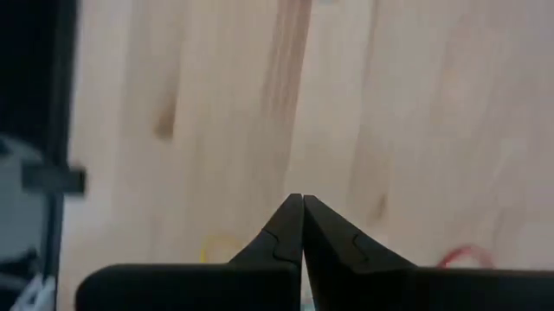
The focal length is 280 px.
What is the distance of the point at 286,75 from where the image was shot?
202 millimetres

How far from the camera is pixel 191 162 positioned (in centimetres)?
21.7

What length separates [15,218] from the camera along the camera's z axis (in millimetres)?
241

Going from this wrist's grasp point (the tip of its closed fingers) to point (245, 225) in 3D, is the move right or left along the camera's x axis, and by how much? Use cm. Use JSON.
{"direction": "left", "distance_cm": 3.6}

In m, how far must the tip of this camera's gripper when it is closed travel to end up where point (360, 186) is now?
0.105

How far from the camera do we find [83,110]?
22.5 cm

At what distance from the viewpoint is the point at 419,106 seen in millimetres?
193

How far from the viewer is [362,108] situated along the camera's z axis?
7.78 inches

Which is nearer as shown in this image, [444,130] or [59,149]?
[444,130]

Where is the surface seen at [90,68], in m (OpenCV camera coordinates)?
(-0.150, -0.070, 0.222)

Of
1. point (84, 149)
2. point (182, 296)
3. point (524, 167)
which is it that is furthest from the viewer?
point (84, 149)

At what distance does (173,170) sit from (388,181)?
0.530ft

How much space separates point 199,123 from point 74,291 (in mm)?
186

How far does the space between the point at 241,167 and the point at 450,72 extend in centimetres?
16.0

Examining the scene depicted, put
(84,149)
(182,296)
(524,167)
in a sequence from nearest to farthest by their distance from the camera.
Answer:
(182,296), (524,167), (84,149)

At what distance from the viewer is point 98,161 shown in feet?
0.746

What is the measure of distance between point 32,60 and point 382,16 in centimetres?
27.4

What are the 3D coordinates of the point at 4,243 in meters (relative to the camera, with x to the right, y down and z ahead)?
(-0.240, 0.076, 0.244)

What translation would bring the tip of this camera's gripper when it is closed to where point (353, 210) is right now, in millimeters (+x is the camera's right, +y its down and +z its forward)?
(44, 21, 95)

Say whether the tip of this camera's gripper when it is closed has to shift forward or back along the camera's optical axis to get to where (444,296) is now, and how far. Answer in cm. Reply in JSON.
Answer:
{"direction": "back", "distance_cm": 7.3}

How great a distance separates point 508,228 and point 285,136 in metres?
0.167

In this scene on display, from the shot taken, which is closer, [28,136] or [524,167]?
[524,167]

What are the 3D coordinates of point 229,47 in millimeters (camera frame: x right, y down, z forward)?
(-36, -81, 206)

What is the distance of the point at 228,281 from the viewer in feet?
0.115

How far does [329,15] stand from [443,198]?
5.93 inches

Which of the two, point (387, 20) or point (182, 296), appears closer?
point (182, 296)

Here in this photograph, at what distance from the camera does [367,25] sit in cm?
19.3
